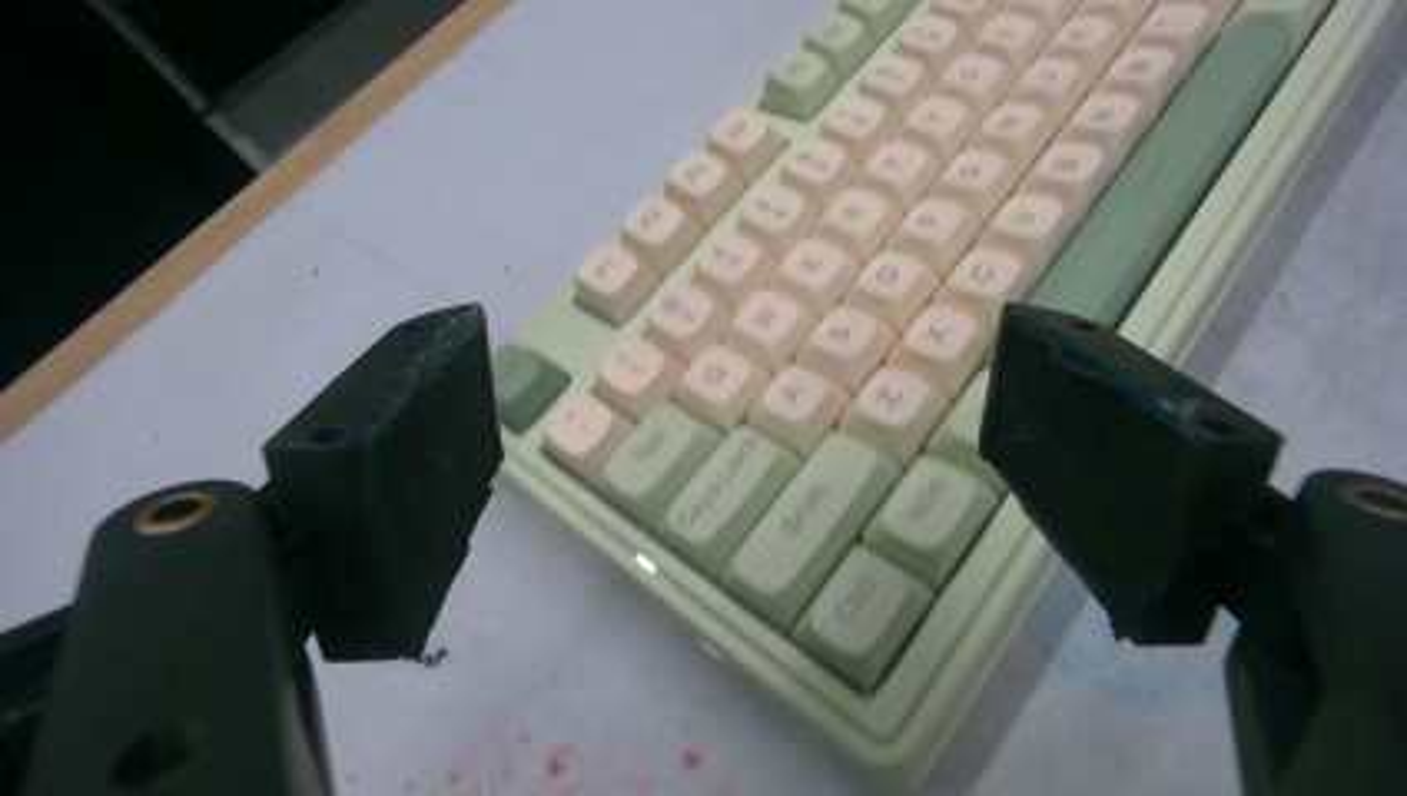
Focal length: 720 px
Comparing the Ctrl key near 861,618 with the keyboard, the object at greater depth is the keyboard.
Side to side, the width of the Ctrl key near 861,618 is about 17mm.
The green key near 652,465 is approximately 17mm in width.
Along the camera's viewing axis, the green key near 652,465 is 159mm out.
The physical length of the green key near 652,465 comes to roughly 26mm.
